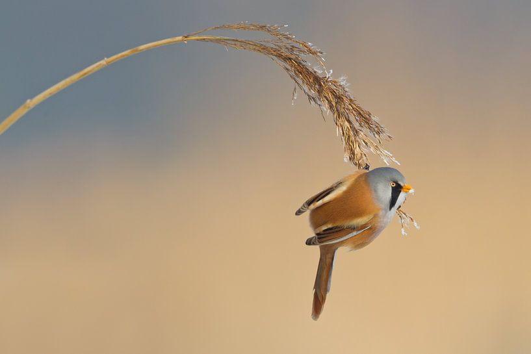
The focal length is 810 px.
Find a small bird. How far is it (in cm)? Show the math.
Location: (351, 217)
Edges: (312, 317), (388, 167)
Apparent size = sqrt((388 - 312)^2 + (317 - 167)^2) = 168 px
True size ≈ 14.5 cm
Depth = focal length * true size / apparent size = 810 * 14.5 / 168 = 69.9 cm
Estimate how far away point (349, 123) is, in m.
0.724
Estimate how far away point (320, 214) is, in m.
0.711
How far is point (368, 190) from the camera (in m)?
0.690
